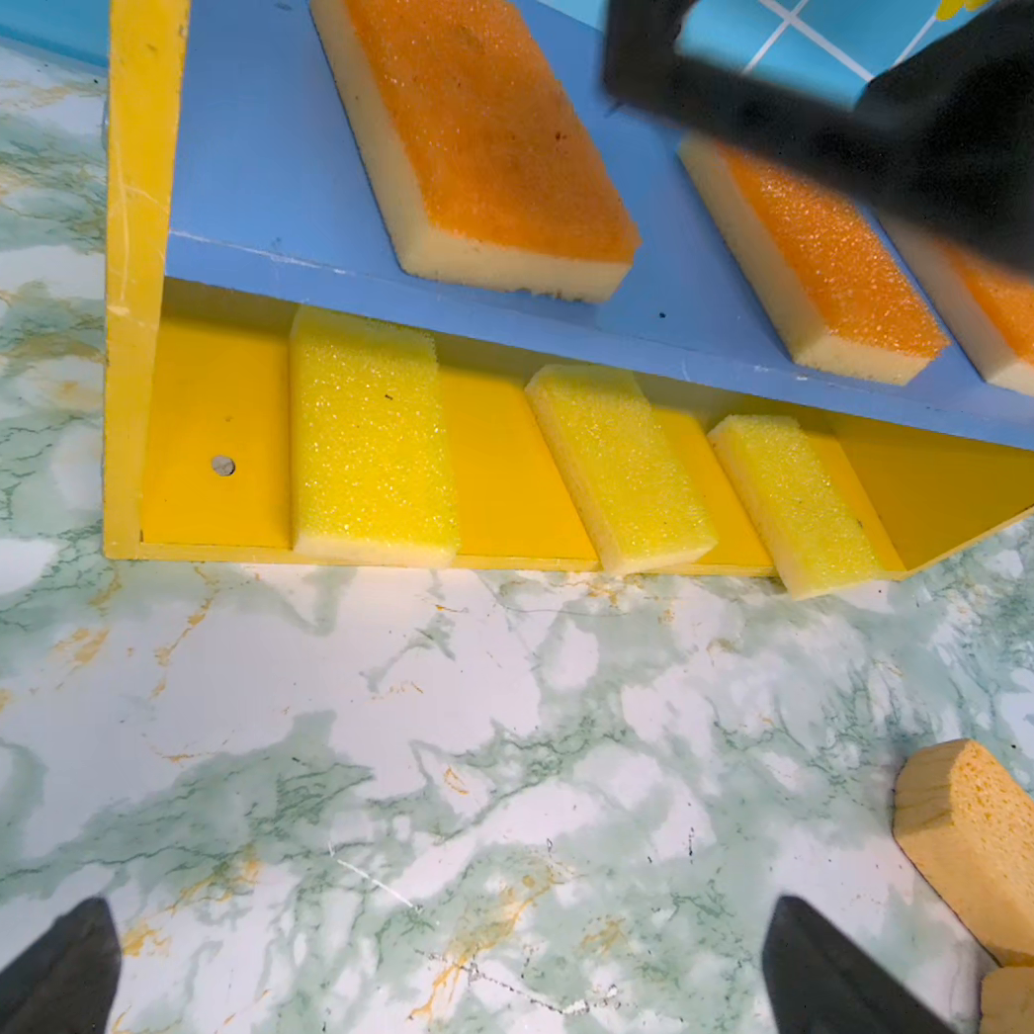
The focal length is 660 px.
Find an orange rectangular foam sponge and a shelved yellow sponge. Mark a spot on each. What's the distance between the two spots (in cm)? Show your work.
Orange rectangular foam sponge: pixel (1025, 352), depth: about 30.5 cm
Shelved yellow sponge: pixel (815, 537), depth: about 40.2 cm
Offset in the image plane: about 8.7 cm
Depth offset = 40.2 - 30.5 = 9.7 cm
Distance = sqrt(offset in the image plane^2 + depth offset^2) = sqrt(8.7^2 + 9.7^2) = 13.0 cm
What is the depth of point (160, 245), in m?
0.148
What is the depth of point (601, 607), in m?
0.347
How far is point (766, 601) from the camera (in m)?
0.407
